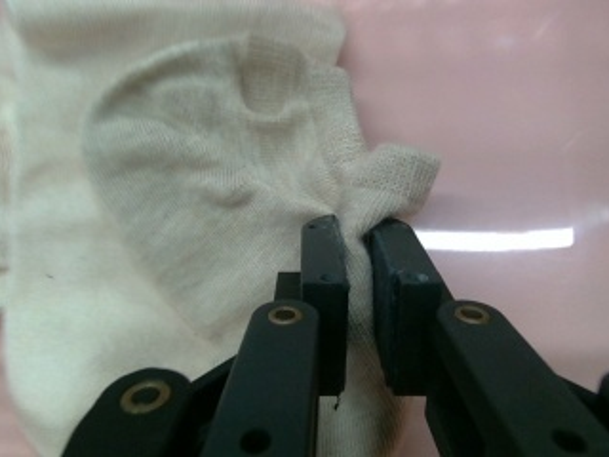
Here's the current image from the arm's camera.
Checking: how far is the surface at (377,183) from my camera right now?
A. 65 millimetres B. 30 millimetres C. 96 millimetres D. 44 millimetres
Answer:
C.
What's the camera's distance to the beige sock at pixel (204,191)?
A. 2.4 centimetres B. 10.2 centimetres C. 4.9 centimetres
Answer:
B.
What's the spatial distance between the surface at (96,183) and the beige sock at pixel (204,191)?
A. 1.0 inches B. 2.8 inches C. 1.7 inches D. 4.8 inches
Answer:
A.
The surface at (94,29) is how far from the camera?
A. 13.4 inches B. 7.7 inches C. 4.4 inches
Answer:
C.
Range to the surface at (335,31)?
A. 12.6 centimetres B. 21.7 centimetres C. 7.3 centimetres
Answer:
A.
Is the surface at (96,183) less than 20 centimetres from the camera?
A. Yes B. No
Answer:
A.
